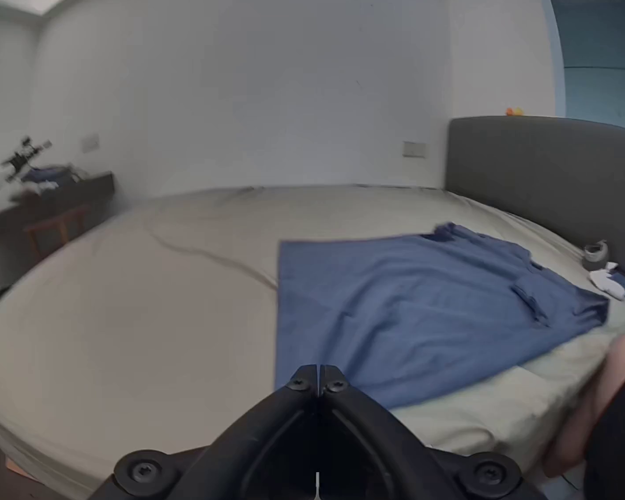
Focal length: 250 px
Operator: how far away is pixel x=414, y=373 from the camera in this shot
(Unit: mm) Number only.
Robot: 261
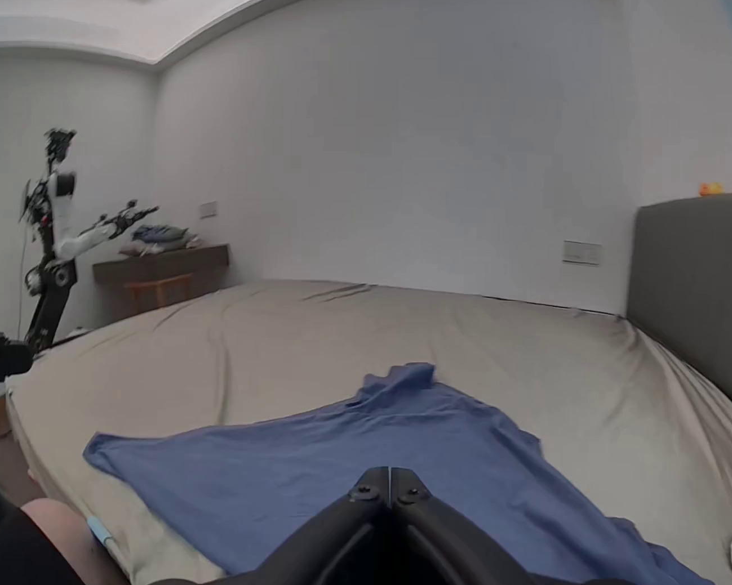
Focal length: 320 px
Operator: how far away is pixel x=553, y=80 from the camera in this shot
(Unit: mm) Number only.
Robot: 1105
